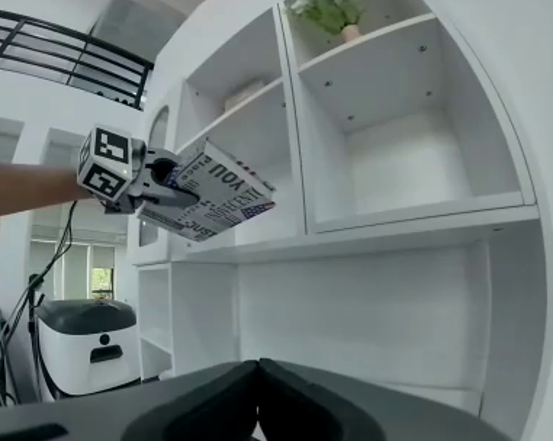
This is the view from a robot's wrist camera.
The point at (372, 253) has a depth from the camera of 478 millimetres.
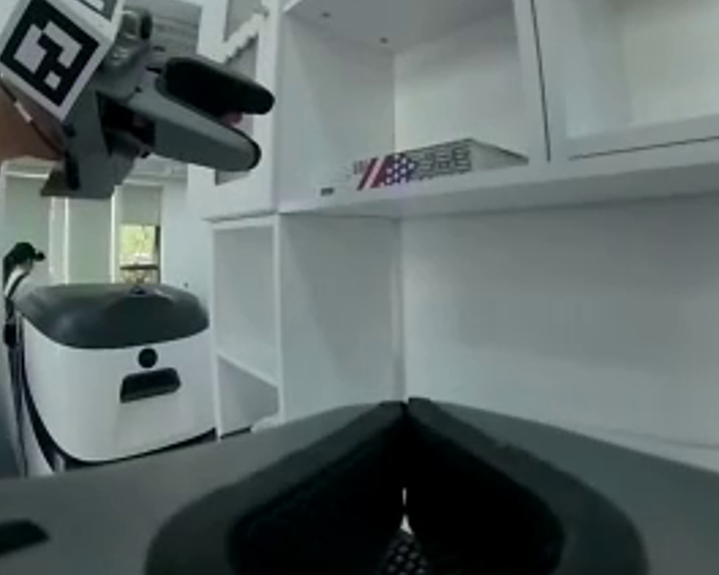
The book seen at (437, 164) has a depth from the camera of 368 millimetres.
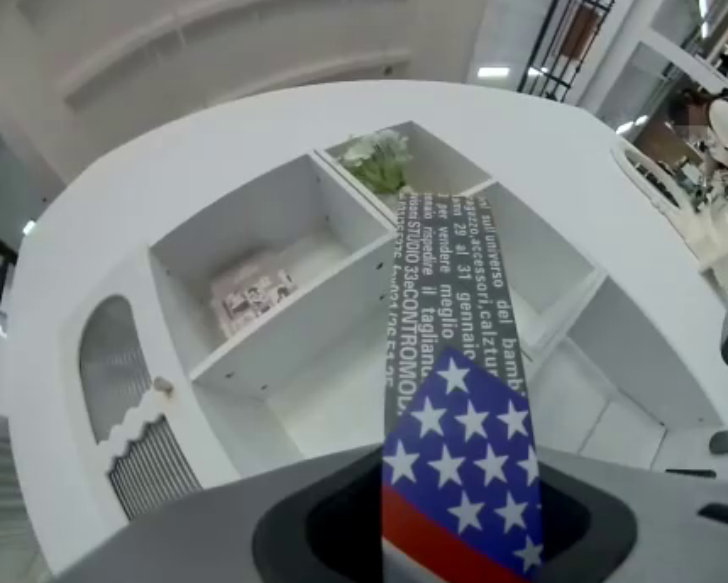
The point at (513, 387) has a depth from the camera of 65 millimetres.
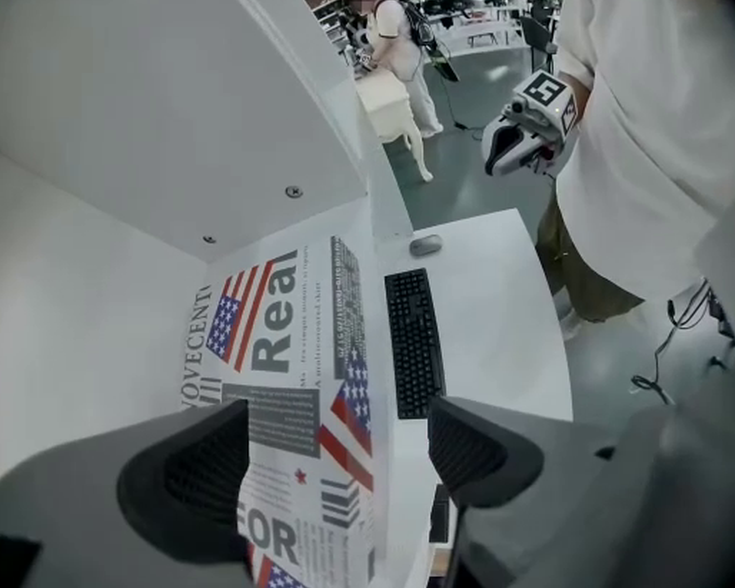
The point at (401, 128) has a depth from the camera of 1289 millimetres.
